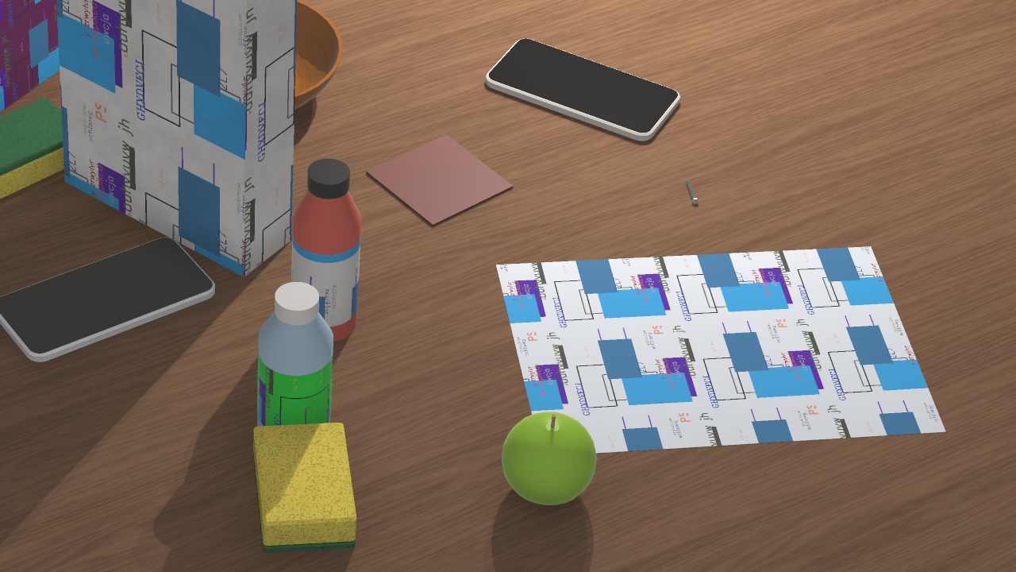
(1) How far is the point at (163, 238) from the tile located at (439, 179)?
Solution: The tile located at (439, 179) lies at a distance from the point at (163, 238) of about 23 cm.
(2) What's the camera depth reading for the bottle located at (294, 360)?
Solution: The bottle located at (294, 360) has a depth from the camera of 183 cm.
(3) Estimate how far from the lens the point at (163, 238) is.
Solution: In this image, the depth of the point at (163, 238) is roughly 204 cm.
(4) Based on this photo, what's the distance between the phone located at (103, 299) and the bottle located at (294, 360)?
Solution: The bottle located at (294, 360) lies at a distance from the phone located at (103, 299) of about 22 cm.
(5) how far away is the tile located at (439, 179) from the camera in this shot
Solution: Seen from the camera, the tile located at (439, 179) lies at a depth of 212 cm.
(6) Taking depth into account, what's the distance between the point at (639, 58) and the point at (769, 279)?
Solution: The distance separating the point at (639, 58) and the point at (769, 279) is roughly 30 cm.
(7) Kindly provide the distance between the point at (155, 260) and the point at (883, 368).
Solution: From the point at (155, 260) to the point at (883, 368) it is 55 cm.
